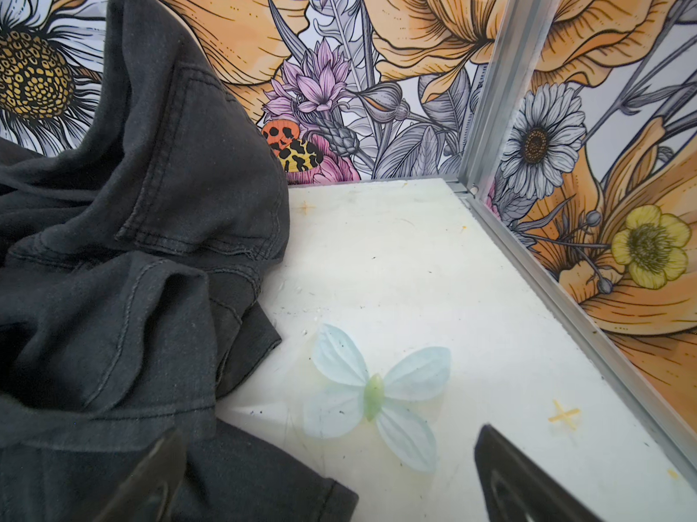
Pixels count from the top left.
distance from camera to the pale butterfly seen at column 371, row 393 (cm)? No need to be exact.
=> about 20 cm
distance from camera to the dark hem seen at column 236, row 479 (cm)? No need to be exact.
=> about 14 cm
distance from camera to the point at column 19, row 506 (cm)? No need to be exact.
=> about 12 cm
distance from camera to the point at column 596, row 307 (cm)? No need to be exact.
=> about 31 cm
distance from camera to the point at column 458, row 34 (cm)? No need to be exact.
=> about 38 cm
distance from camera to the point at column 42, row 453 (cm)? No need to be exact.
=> about 13 cm
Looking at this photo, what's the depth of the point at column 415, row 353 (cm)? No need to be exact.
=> about 22 cm
